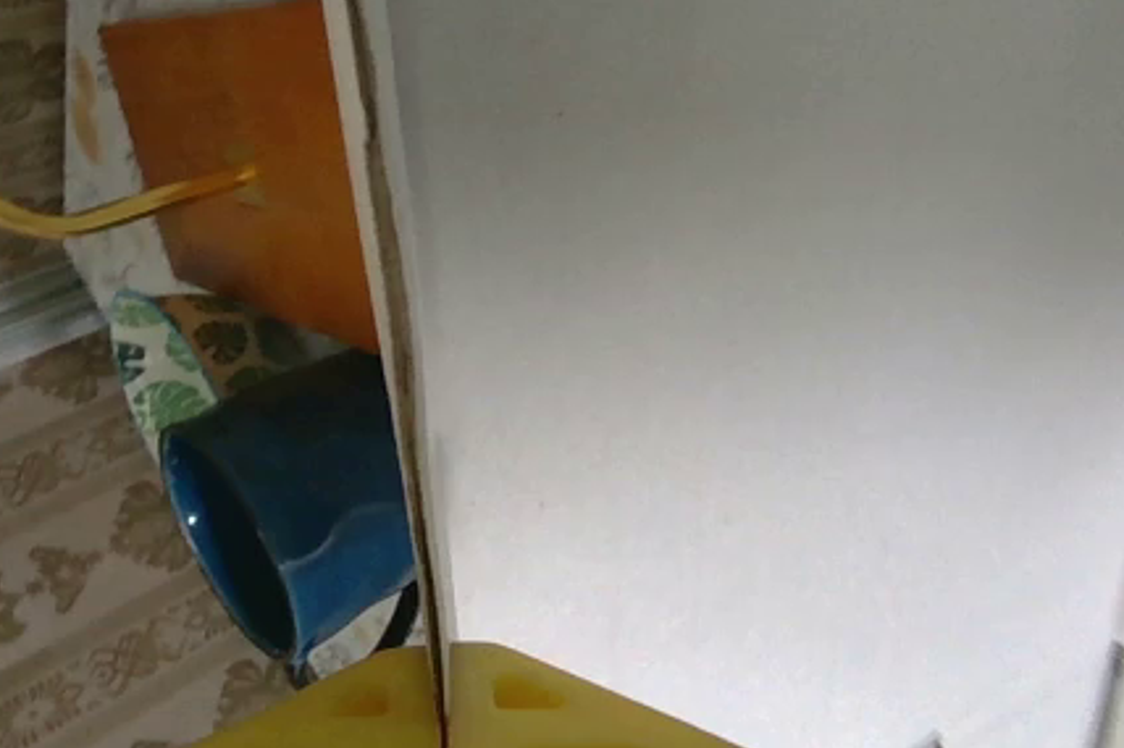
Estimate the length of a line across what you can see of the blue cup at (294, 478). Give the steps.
True size ≈ 8.3 cm
Opposite edges: (255, 384), (352, 617)
Size in the image = √((352 - 255)² + (617 - 384)²) = 252 px
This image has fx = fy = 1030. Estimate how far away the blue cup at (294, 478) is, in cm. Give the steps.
Distance from the camera = focal length × true size / size in the image = 1030 × 8.3 / 252 = 33.9 cm
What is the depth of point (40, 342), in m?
0.739
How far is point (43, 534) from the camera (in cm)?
68.0
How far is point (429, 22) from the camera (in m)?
0.086
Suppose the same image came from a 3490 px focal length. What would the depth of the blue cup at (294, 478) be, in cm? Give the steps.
Distance from the camera = focal length × true size / size in the image = 3490 × 8.3 / 252 = 114.9 cm
